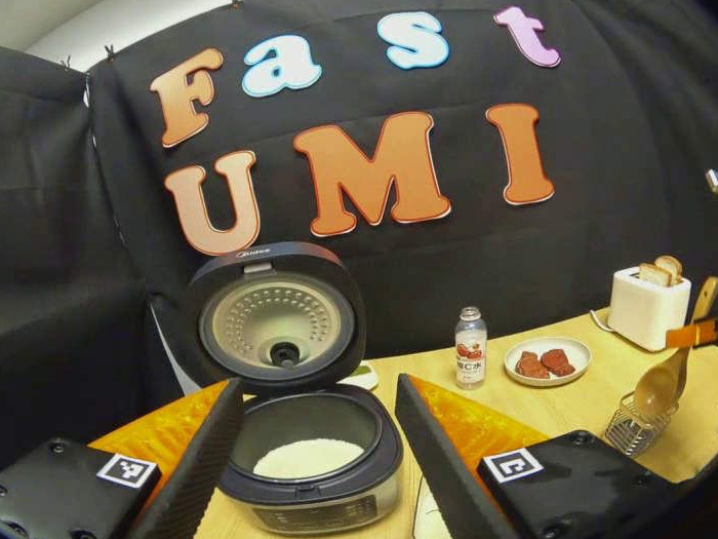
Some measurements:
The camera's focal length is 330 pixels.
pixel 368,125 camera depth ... 29.9 inches
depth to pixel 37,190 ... 22.4 inches
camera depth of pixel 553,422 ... 17.9 inches
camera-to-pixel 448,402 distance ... 4.7 inches
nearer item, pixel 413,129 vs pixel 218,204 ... Pixel 413,129
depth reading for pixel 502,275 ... 32.4 inches
